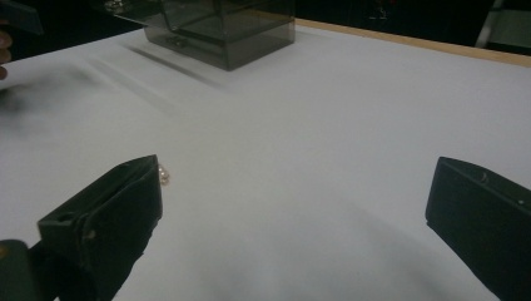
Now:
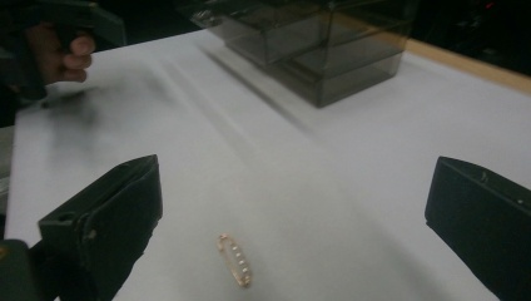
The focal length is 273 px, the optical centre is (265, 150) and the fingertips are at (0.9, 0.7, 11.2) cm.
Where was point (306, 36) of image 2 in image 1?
[202, 9]
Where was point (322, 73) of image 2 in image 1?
[223, 38]
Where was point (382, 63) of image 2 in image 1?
[279, 31]
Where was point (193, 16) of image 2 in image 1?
[105, 6]
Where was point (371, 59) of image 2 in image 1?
[266, 27]
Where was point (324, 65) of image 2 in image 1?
[224, 31]
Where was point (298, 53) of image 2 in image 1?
[197, 19]
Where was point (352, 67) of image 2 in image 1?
[251, 33]
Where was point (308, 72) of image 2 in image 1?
[212, 40]
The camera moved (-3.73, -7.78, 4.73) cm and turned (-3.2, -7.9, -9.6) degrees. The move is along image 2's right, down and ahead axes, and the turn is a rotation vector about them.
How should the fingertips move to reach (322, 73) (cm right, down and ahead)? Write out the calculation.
Same point in image 1: (223, 38)
Lens distortion: small
Without the rotation = (223, 38) rotated by (3.2, 7.9, 9.6) degrees = (281, 18)
Shift in y = 18 - 73 = -55 px
Pixels from centre = 18 - 150 = -132 px
Depth = (focal length * move down - pixels from centre * move ahead) / shift = (273 * (-7.78) - (-132) * 4.73) / (-55) = (-2123.94 - (-624.36)) / (-55) = -1499.58 / (-55) = 27.3 cm
Right of the camera = (x - centre x) * depth / focal length = (322 - 265) * 27.3 / 273 = 5.7 cm
Down from the camera = (y - centre y) * depth / focal length = (73 - 150) * 27.3 / 273 = -7.7 cm
From the fingertips = (right, down, depth) - fingertips = (5.7, -7.7, 27.3) - (0.9, 0.7, 11.2) = (4.8, -8.4, 16.1) cm
Is that point where the fingertips would close? no
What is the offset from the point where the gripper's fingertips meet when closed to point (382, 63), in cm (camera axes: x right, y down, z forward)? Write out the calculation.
Same point in image 1: (279, 31)
Lens distortion: small
Without the rotation = (279, 31) rotated by (3.2, 7.9, 9.6) degrees = (340, 17)
Shift in y = 17 - 63 = -46 px
Pixels from centre = 17 - 150 = -133 px
Depth = (focal length * move down - pixels from centre * move ahead) / shift = (273 * (-7.78) - (-133) * 4.73) / (-46) = (-2123.94 - (-629.09)) / (-46) = -1494.85 / (-46) = 32.5 cm
Right of the camera = (x - centre x) * depth / focal length = (382 - 265) * 32.5 / 273 = 13.9 cm
Down from the camera = (y - centre y) * depth / focal length = (63 - 150) * 32.5 / 273 = -10.4 cm
From the fingertips = (right, down, depth) - fingertips = (13.9, -10.4, 32.5) - (0.9, 0.7, 11.2) = (13.0, -11.1, 21.3) cm
Is that point where the fingertips would close? no
